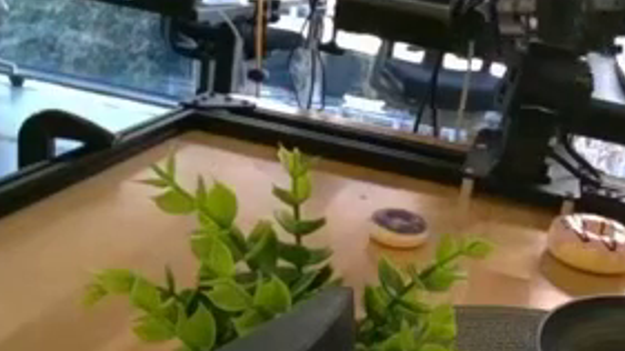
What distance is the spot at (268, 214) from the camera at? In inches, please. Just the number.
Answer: 25.5
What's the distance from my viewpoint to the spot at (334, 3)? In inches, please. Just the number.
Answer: 45.5
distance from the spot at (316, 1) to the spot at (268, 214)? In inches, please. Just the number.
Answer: 24.7
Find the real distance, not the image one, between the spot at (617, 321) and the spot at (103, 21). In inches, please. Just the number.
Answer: 143.6
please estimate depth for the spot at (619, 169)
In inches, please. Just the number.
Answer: 31.5
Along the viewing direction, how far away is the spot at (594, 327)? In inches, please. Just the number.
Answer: 18.2
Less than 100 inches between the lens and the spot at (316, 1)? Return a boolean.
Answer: true
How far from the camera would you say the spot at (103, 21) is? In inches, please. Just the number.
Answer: 150.0
